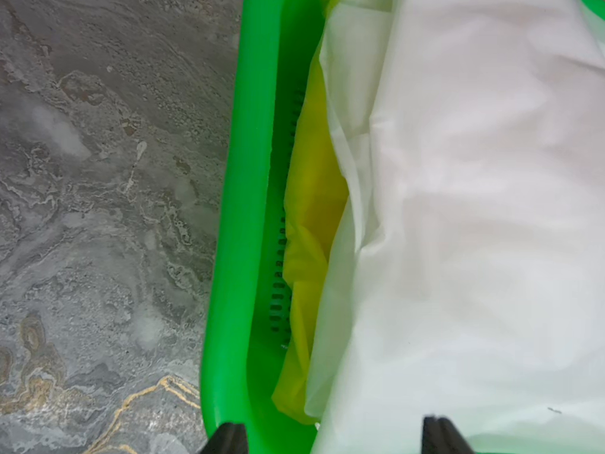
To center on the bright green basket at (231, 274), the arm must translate left.
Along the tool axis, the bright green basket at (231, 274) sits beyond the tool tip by 2.4 in.
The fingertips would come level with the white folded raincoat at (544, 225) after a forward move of 3.2 in.
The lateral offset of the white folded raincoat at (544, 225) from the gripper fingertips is 3.4 in right.
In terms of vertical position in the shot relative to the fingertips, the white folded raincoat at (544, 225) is further up.
